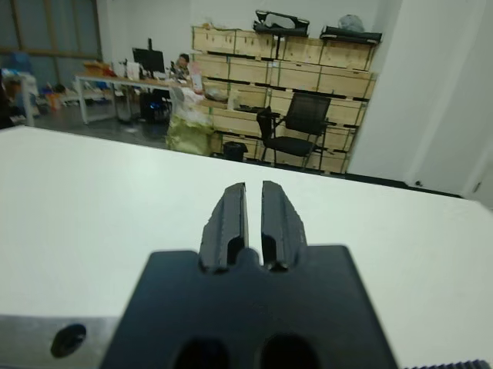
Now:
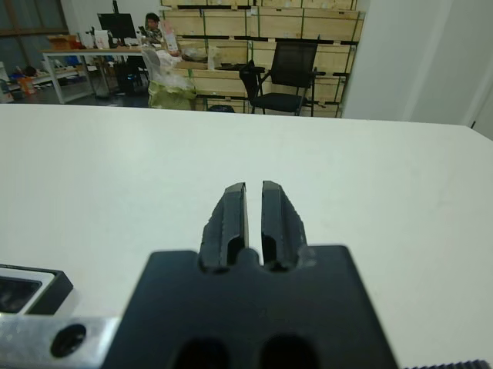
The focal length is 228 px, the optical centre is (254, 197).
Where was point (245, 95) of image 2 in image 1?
[259, 135]
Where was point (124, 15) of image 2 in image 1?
[156, 52]
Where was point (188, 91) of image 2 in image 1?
[206, 127]
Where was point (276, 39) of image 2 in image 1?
[294, 90]
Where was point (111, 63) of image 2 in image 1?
[137, 91]
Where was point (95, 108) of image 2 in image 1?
[126, 146]
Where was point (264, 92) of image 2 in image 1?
[277, 135]
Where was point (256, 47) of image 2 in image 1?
[274, 95]
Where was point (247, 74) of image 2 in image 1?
[263, 118]
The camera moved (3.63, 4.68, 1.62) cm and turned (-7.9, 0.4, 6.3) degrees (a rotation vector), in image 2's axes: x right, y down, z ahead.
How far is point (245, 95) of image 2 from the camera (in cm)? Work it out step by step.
In image 1: (259, 135)
Lens distortion: small
Corrected for the turn = (259, 135) rotated by (7.9, -0.4, -6.3) degrees = (249, 100)
Disparity in y = 100 - 95 = 5 px, too small to triangulate
Estimated depth ≈ 239.8 cm
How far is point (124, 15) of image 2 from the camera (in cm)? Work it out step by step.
In image 1: (156, 52)
Lens distortion: small
Corrected for the turn = (156, 52) rotated by (7.9, -0.4, -6.3) degrees = (125, 16)
Disparity in x = 125 - 124 = 1 px, too small to triangulate
Estimated depth ≈ 299.0 cm
